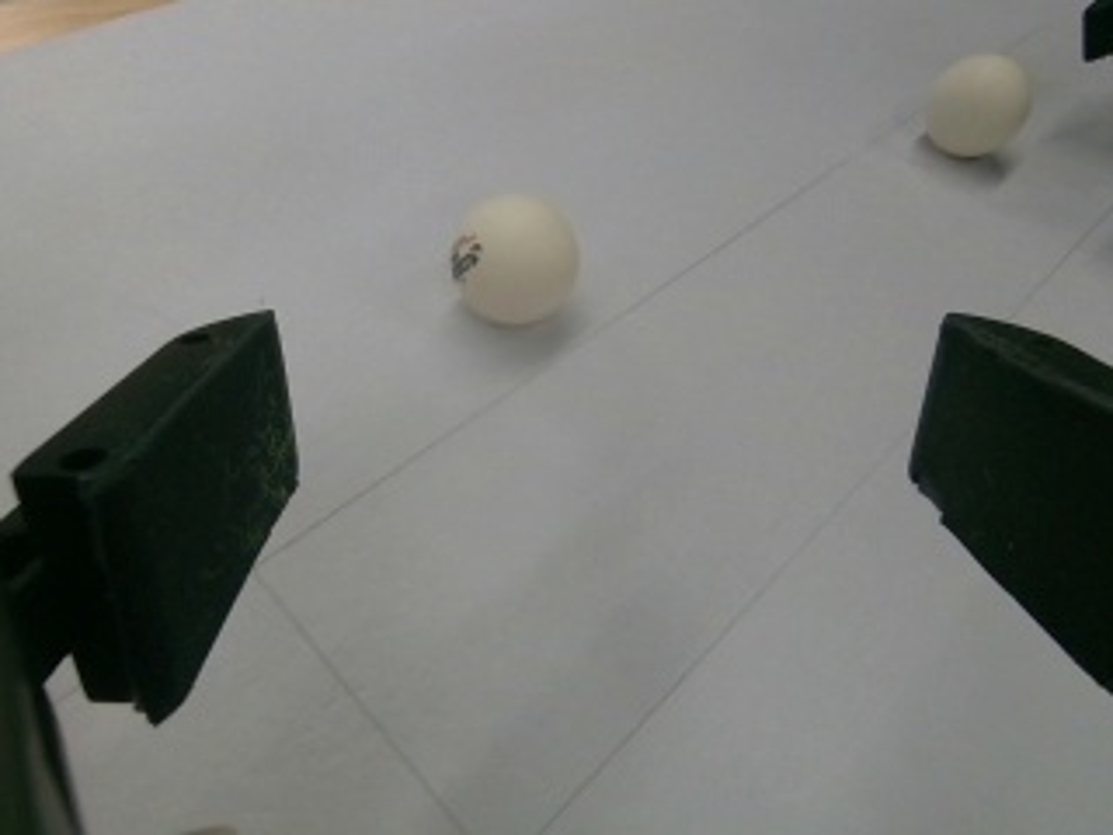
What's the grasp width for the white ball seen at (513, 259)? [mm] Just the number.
38
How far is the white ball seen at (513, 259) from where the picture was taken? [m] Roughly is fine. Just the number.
0.22
